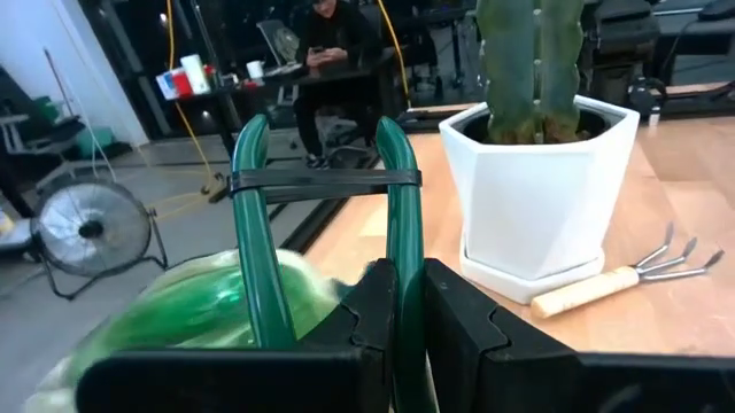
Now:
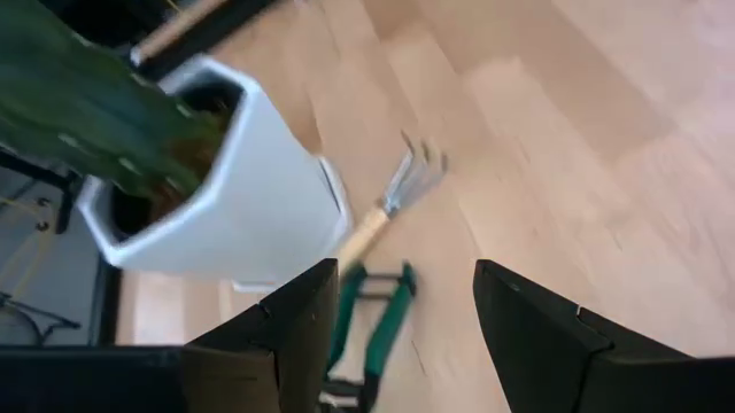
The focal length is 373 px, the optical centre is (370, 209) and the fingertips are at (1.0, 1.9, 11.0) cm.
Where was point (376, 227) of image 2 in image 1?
[625, 282]
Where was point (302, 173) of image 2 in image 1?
[602, 204]
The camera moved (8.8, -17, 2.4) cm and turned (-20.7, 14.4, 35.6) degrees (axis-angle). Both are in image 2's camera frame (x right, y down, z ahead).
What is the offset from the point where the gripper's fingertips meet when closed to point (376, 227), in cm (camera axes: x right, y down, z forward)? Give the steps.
In image 1: (625, 282)
Lens distortion: small
Without the rotation = (625, 282) rotated by (20.7, -14.4, -35.6) degrees = (476, 28)
Disparity in y = 28 - 227 = -199 px
Pixels from centre = 28 - 209 = -181 px
Depth = (focal length · move down - pixels from centre · move ahead) / disparity = (373 · (-17) - (-181) · 2.4) / (-199) = (-6341 - (-434.4)) / (-199) = -5906.6 / (-199) = 29.7 cm
Right of the camera = (x - centre x) · depth / focal length = (376 - 370) · 29.7 / 373 = 0.5 cm
Down from the camera = (y - centre y) · depth / focal length = (227 - 209) · 29.7 / 373 = 1.4 cm
From the fingertips = (right, down, depth) - fingertips = (0.5, 1.4, 29.7) - (1.0, 1.9, 11.0) = (-0.5, -0.5, 18.7) cm
Between the fingers? no
